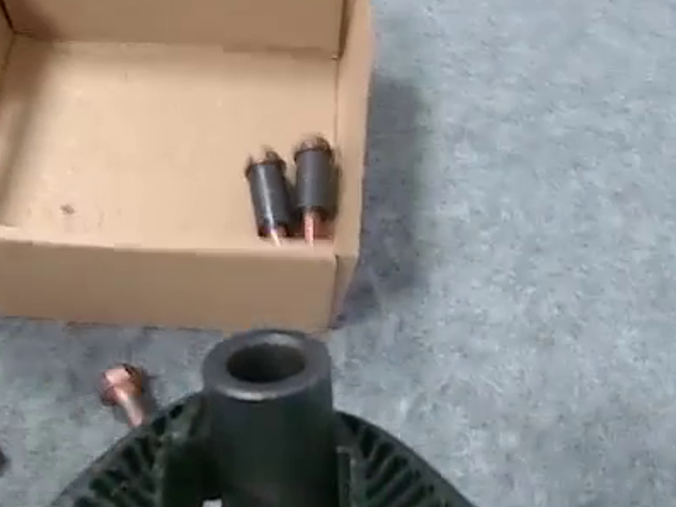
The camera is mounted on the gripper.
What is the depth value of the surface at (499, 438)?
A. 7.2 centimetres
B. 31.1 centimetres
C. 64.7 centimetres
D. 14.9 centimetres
B. 31.1 centimetres
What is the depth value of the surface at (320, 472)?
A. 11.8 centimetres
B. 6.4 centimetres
A. 11.8 centimetres
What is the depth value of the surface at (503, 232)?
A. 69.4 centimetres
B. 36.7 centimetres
B. 36.7 centimetres
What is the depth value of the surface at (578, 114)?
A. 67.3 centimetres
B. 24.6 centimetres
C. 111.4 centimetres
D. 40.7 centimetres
D. 40.7 centimetres
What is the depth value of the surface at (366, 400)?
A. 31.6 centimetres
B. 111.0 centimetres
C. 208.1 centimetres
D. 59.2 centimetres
A. 31.6 centimetres
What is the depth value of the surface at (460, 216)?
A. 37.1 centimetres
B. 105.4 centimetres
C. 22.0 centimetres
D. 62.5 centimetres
A. 37.1 centimetres
